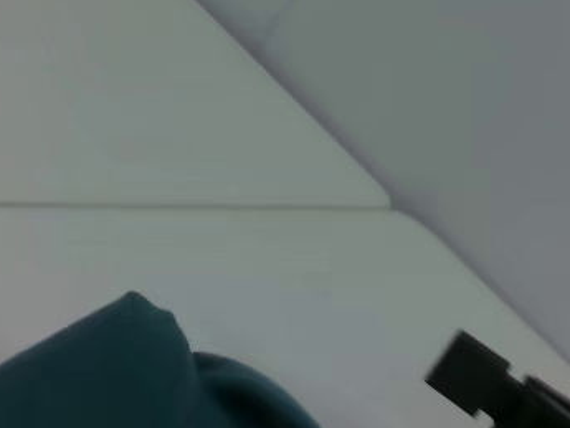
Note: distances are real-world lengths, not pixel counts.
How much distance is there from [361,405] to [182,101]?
0.850ft

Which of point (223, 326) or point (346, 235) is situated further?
point (346, 235)

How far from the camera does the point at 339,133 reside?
0.795 meters

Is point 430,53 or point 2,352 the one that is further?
point 430,53

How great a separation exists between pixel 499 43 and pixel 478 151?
0.256ft

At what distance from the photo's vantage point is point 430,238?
73.2 centimetres

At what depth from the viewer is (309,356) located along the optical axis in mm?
488

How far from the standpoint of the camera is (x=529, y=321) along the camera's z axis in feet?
2.329

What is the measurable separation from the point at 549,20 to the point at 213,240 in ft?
1.059

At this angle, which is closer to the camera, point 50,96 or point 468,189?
point 50,96

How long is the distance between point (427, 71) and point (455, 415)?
0.308 m

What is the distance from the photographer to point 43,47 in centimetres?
58.7

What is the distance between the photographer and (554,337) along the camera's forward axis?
701 mm

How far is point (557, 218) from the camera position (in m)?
0.703

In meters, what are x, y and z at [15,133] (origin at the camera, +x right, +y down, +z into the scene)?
(-0.132, -0.039, 0.484)

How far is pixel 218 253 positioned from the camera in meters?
0.514

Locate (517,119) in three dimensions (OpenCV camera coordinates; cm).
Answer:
(16.3, -6.7, 71.8)

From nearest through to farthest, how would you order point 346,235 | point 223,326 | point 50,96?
1. point 223,326
2. point 50,96
3. point 346,235

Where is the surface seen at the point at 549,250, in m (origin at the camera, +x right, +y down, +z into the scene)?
(0.179, 0.024, 0.706)

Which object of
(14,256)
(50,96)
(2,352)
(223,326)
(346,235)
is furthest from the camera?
(346,235)

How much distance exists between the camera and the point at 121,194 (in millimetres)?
502

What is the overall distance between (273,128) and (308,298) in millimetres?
214

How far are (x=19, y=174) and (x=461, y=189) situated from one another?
379 millimetres
